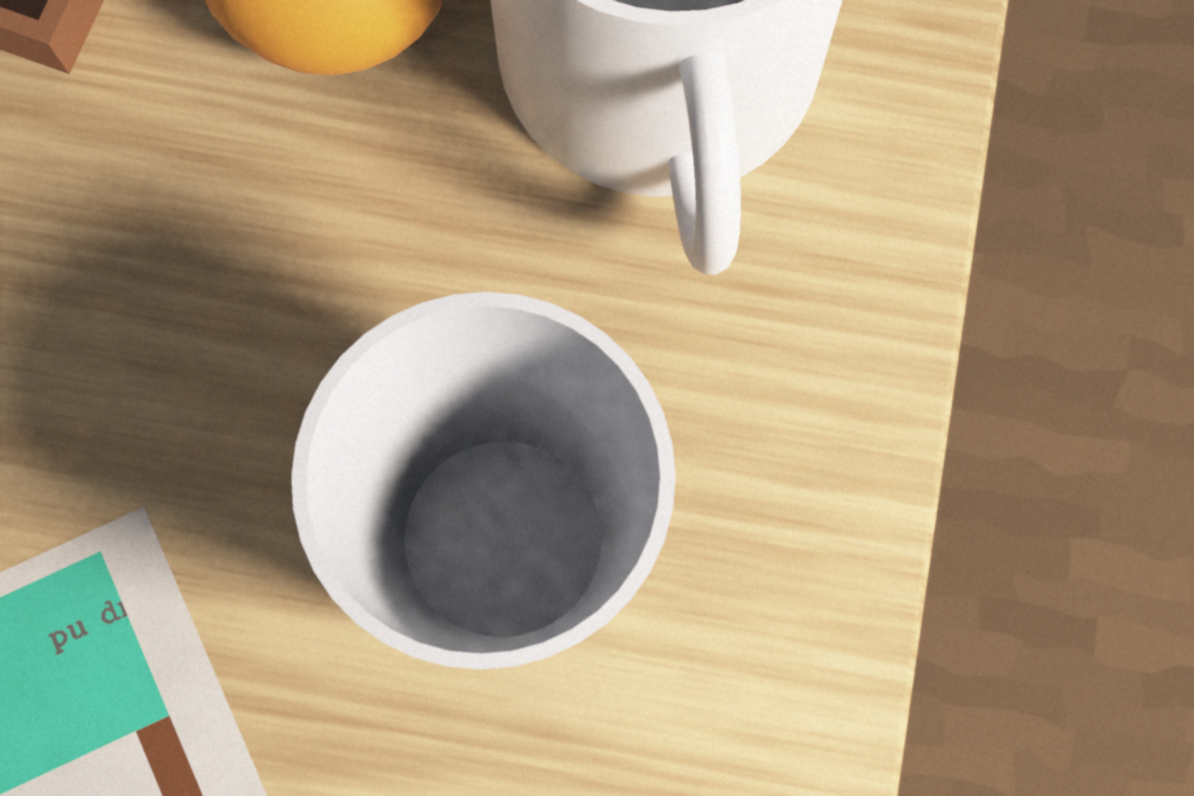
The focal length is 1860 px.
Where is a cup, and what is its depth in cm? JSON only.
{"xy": [483, 480], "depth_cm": 46.0}
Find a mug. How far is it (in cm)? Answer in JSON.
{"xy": [636, 81], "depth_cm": 40.9}
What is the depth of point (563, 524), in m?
0.457
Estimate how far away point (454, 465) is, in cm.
46.1
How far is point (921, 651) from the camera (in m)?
1.212
